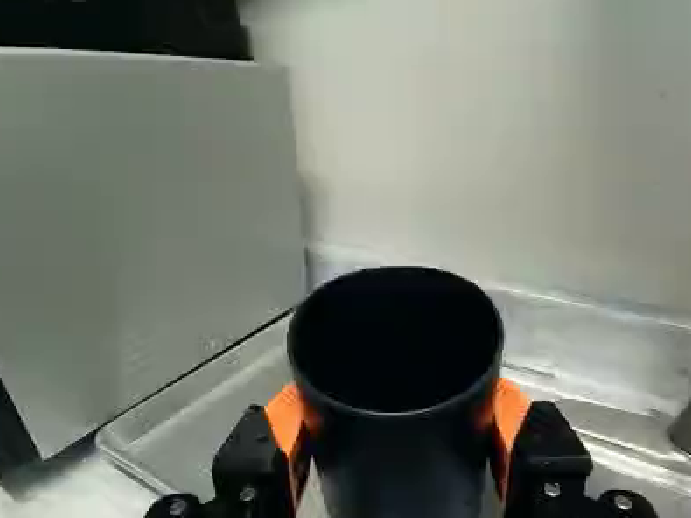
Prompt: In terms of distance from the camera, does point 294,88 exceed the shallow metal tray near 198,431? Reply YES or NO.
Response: YES

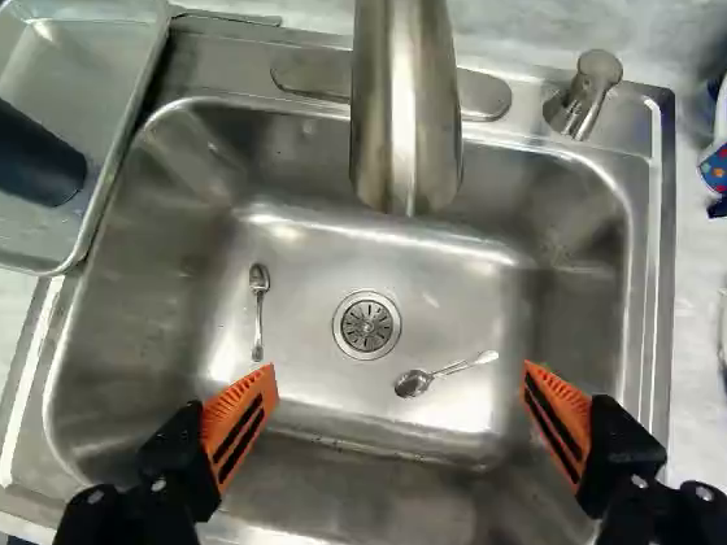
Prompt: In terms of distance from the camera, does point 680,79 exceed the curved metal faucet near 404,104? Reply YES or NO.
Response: YES

